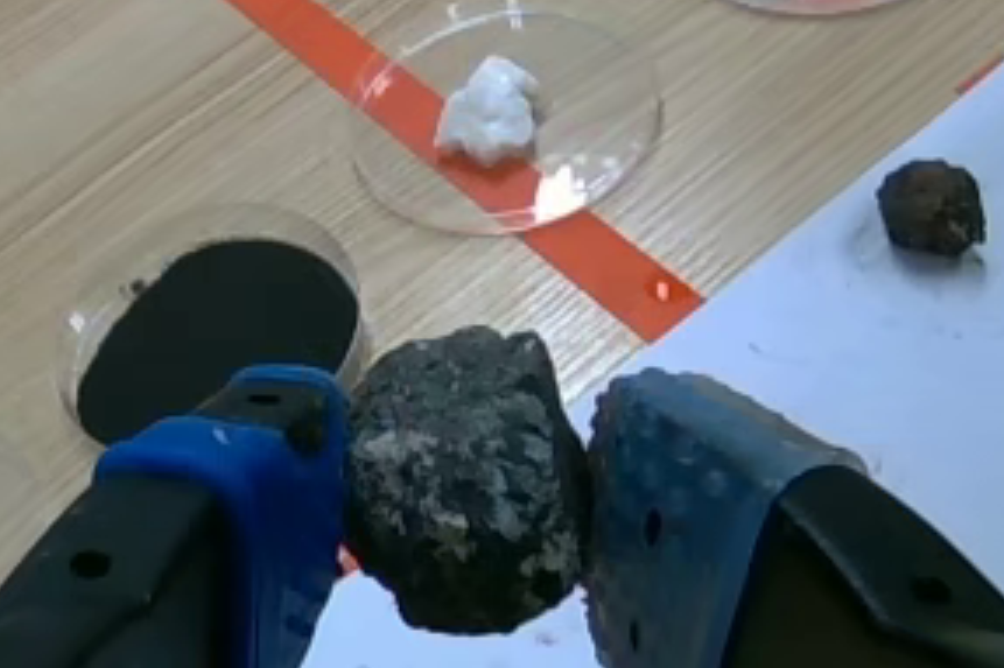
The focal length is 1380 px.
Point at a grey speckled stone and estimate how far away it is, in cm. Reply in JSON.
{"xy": [467, 466], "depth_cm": 12.9}
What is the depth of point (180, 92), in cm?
44.2
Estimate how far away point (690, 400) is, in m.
0.13
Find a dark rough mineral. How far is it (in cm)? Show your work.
Location: (925, 201)
Edge pixels: (932, 162), (932, 253)
Apparent size = 253 − 162 = 91 px
True size ≈ 2.2 cm
Distance from the camera = focal length × true size ÷ apparent size = 1380 × 2.2 ÷ 91 = 33.4 cm
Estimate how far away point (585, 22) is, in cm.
41.5
